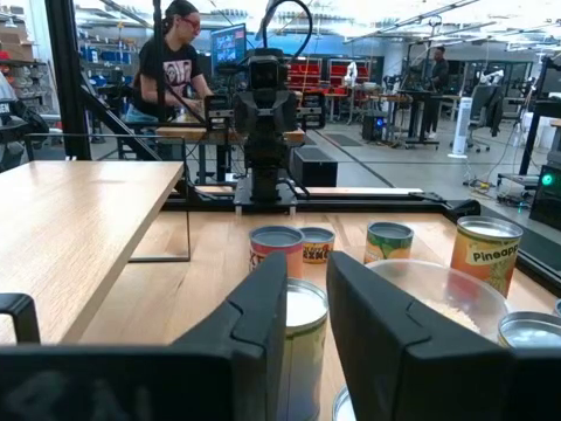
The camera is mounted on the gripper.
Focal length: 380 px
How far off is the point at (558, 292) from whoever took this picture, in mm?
Somewhere near 485 mm.
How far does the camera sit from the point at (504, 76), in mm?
Roughly 4600 mm.
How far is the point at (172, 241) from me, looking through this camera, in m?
Maybe 0.619 m.
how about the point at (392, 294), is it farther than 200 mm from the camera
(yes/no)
No.
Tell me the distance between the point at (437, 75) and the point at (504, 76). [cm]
Approximately 77.2 cm.
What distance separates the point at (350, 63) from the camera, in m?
4.707 m or so.
